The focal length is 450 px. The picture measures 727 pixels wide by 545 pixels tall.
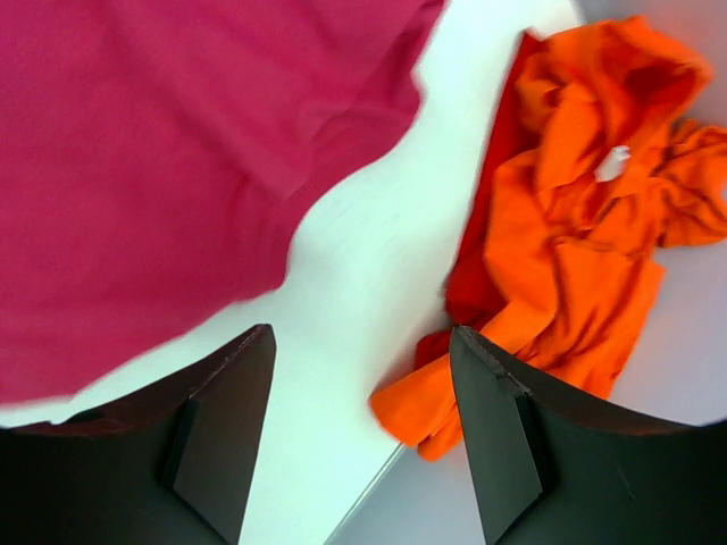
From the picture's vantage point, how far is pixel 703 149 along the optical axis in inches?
16.29

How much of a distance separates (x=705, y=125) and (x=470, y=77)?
10.01 inches

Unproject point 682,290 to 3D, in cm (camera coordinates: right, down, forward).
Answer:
(31.5, 1.9, 43.1)

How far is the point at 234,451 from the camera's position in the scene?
0.10 metres

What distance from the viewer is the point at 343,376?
0.38 metres

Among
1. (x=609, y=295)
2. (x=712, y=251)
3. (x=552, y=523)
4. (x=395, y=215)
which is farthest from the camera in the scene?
(x=712, y=251)

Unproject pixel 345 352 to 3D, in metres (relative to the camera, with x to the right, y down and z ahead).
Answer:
(-0.011, 0.069, 0.376)

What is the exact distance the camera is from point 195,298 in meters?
0.29

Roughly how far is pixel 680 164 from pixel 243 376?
1.540 feet

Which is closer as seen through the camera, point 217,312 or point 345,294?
point 217,312

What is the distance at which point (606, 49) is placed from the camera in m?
0.33

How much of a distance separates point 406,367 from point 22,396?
29.0 centimetres

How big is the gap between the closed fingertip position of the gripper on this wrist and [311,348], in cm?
21.5

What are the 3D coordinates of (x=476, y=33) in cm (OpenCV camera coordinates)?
(8.9, -18.0, 33.6)

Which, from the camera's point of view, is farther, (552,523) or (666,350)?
(666,350)

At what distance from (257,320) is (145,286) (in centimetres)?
8.2

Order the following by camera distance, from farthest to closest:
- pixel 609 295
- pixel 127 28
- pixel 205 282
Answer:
pixel 609 295
pixel 205 282
pixel 127 28

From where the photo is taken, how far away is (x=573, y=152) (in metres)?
0.35

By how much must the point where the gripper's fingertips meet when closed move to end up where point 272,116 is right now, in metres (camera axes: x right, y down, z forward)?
(-0.053, -0.114, 0.121)

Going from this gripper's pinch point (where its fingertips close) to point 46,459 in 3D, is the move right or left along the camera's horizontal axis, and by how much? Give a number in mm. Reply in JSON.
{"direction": "left", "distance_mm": 33}

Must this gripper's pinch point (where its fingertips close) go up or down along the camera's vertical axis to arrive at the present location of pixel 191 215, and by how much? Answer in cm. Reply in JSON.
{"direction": "up", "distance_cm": 5.4}

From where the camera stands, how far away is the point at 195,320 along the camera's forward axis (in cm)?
29.1

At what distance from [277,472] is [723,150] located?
0.50m

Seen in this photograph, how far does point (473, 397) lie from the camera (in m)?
0.12

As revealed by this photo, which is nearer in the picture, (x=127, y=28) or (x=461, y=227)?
(x=127, y=28)

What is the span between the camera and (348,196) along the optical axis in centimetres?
32.8

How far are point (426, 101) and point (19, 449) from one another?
33.5cm
